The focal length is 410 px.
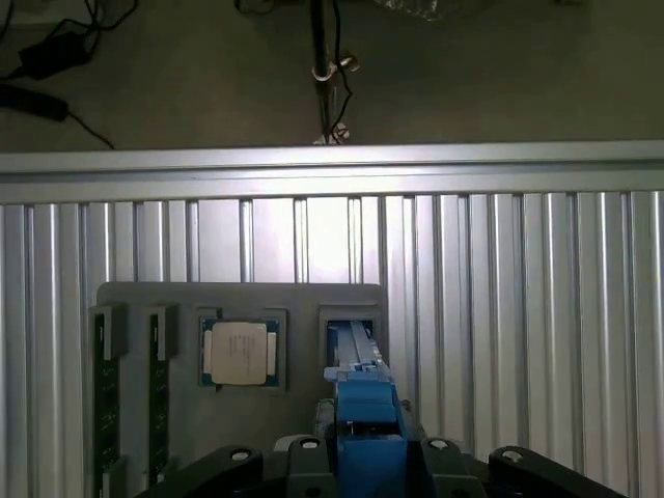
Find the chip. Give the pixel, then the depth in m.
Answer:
[242,353], 0.271 m

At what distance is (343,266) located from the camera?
296 millimetres

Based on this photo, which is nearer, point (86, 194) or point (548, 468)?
point (548, 468)

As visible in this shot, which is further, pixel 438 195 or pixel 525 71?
pixel 525 71

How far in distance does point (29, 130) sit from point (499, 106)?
52.01 inches

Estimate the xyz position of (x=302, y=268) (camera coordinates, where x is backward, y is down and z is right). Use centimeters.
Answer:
(-29.6, 1.0, -2.1)

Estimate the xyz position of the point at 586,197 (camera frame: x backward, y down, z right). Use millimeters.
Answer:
(-299, -42, 189)

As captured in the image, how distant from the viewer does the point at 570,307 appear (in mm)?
296

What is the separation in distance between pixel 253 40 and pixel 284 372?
1126 millimetres

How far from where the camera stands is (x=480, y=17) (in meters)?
1.14

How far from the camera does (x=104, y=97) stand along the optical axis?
114.1 cm

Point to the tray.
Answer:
(239, 299)

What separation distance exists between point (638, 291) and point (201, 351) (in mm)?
317

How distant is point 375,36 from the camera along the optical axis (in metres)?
1.13

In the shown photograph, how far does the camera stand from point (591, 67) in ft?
3.73

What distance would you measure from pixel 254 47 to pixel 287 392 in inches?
43.99

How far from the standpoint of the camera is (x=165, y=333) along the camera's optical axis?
0.27 meters

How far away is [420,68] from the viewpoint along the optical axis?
1.12 meters
